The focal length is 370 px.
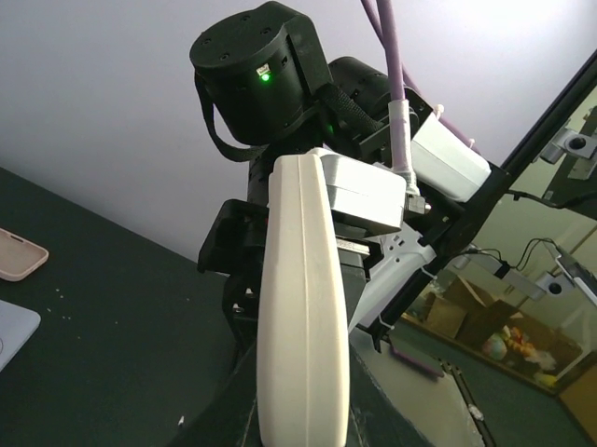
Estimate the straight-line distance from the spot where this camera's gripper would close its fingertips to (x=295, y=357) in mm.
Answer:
38

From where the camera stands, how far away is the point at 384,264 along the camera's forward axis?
1.568ft

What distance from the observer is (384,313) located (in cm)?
86.1

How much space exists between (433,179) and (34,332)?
0.507 metres

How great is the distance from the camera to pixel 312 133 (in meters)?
0.269

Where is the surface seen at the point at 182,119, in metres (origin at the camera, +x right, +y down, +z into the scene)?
(-0.226, -0.206, 0.705)

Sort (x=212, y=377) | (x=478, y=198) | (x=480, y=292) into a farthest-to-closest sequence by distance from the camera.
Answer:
(x=480, y=292), (x=212, y=377), (x=478, y=198)

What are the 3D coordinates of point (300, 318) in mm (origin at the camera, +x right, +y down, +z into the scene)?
(0, 16, 63)

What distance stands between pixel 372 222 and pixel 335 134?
0.434 feet

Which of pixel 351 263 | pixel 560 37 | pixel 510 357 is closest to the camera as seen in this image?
pixel 351 263

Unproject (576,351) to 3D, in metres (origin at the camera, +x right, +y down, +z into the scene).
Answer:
(2.344, 1.062, 3.061)

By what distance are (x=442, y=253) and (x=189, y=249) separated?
0.553m

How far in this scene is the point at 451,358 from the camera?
111.94 inches

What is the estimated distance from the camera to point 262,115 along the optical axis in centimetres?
22.0

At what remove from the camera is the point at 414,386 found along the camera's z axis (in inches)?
31.20

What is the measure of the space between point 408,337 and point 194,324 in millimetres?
2516

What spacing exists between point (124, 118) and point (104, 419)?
53.3 cm

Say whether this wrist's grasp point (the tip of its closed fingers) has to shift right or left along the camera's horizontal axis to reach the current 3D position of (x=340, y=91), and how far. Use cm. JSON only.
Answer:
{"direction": "right", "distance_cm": 2.7}

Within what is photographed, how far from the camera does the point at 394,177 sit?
0.153 metres

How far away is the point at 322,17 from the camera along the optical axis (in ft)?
2.068

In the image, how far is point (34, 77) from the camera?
67.8 cm

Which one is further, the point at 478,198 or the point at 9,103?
the point at 9,103

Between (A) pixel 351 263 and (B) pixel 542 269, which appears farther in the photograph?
(B) pixel 542 269

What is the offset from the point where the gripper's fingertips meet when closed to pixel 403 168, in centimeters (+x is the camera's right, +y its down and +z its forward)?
(4.6, -5.9, 6.8)

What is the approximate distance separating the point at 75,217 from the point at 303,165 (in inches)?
28.13

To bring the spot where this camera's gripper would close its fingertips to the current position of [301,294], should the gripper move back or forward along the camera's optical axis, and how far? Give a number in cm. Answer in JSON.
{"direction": "back", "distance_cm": 3.0}

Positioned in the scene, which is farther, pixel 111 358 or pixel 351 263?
pixel 111 358
